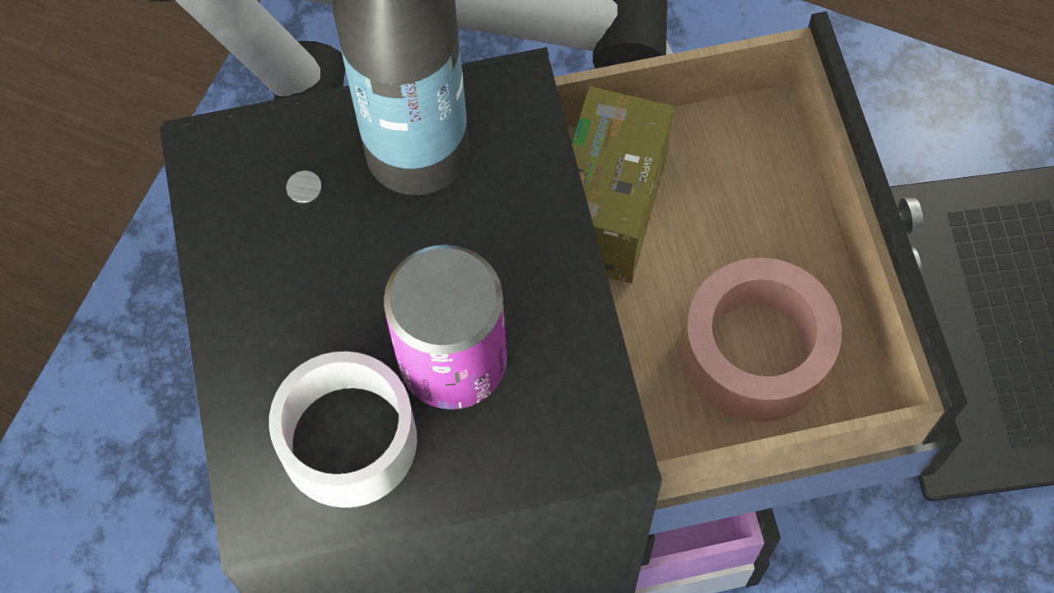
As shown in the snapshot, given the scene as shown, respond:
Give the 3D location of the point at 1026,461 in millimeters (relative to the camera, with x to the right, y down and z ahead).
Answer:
(494, 163, 1491)

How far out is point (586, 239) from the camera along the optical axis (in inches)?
42.18

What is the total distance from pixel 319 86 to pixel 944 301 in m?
0.673

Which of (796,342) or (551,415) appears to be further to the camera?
(796,342)

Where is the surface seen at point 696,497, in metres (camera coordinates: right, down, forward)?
(0.125, 0.149, 1.118)

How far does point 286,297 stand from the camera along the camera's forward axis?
1.056 metres

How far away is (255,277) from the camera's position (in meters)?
1.062

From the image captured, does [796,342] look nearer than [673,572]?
Yes

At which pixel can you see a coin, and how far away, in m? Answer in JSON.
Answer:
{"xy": [304, 186], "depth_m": 1.089}

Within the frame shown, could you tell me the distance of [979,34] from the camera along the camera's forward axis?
2590 millimetres

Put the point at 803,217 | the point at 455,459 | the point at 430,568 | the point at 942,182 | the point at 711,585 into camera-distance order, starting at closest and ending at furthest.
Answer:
the point at 455,459, the point at 430,568, the point at 803,217, the point at 711,585, the point at 942,182

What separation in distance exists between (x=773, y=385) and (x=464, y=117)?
0.950ft

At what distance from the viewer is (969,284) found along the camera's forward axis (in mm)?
1567

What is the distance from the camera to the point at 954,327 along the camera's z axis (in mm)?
1549

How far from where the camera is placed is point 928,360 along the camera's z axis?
105.4 cm

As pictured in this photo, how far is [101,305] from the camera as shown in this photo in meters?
1.583

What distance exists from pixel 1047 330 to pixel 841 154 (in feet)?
1.748

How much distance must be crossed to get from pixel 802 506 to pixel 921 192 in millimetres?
374

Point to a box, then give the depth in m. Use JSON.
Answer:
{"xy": [621, 170], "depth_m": 1.106}
